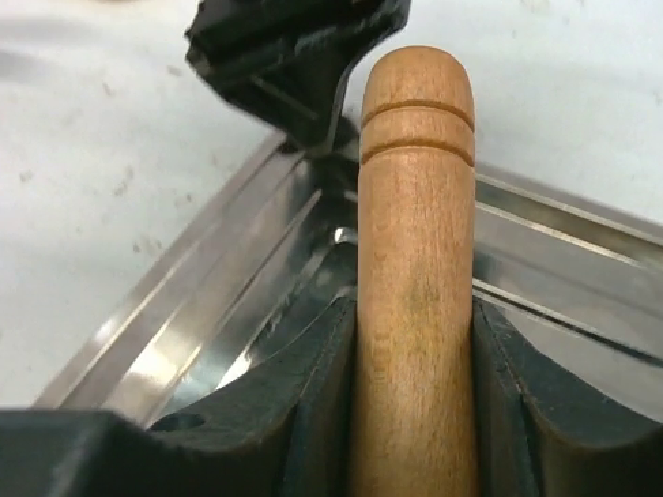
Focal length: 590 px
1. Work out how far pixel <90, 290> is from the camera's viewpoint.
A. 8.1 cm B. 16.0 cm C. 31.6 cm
C. 31.6 cm
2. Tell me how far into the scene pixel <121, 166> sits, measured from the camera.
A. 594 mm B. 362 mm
B. 362 mm
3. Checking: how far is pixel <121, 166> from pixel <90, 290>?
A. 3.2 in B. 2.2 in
A. 3.2 in
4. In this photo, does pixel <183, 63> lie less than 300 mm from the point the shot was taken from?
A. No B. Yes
A. No
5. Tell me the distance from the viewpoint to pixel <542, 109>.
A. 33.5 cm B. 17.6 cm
A. 33.5 cm
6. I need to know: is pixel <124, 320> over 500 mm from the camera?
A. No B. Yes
A. No
